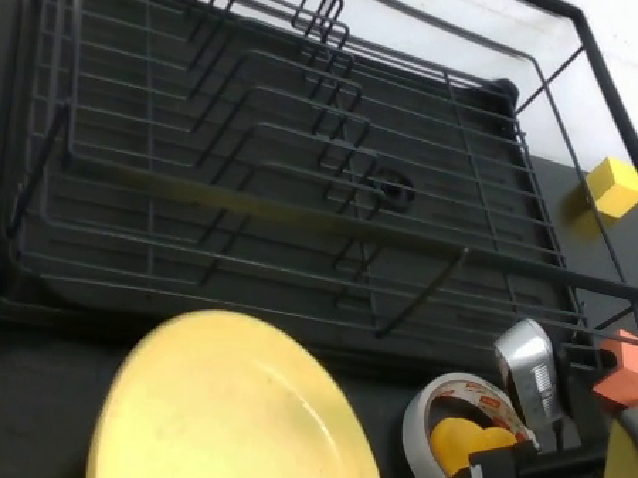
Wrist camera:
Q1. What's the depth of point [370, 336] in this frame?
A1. ~57.1 cm

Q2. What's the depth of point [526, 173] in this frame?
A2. ~79.9 cm

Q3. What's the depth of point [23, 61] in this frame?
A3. ~56.3 cm

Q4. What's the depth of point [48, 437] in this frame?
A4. ~43.9 cm

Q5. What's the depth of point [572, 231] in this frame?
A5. ~78.5 cm

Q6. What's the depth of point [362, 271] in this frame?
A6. ~60.6 cm

